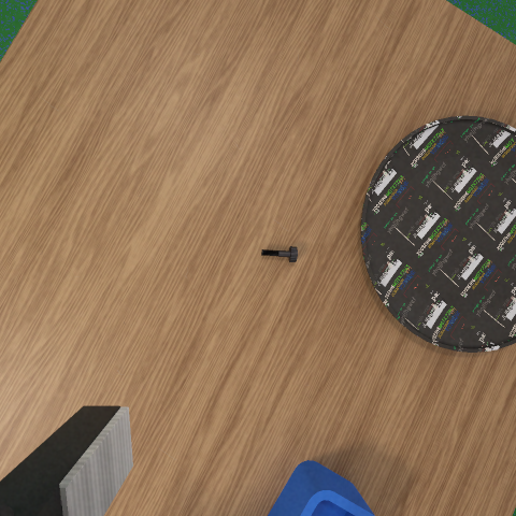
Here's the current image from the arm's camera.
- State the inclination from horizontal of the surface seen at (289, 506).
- Roughly 90 degrees.
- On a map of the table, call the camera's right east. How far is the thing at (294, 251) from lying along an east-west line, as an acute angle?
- Roughly 3 degrees.
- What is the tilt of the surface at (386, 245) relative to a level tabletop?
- Roughly 10 degrees.
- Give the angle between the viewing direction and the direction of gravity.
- Roughly 7 degrees.
